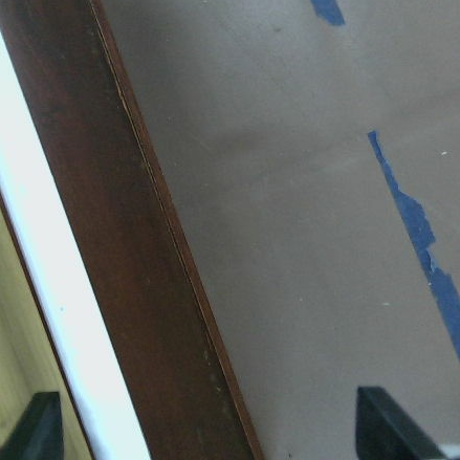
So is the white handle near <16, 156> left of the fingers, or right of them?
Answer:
left
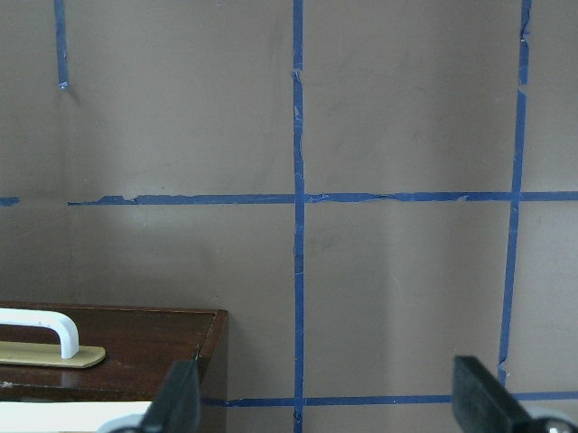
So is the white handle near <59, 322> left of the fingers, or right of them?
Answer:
left
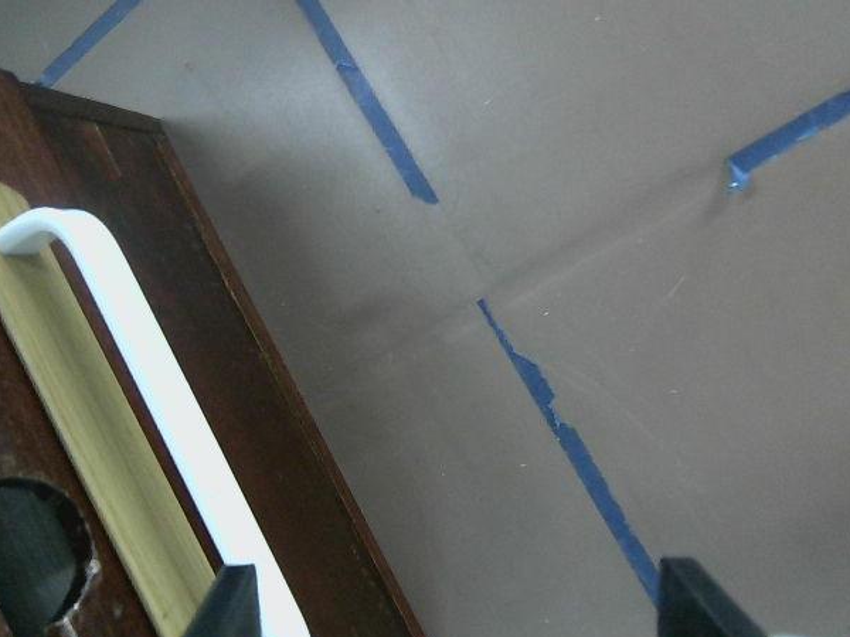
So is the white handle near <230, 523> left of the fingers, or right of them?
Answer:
left
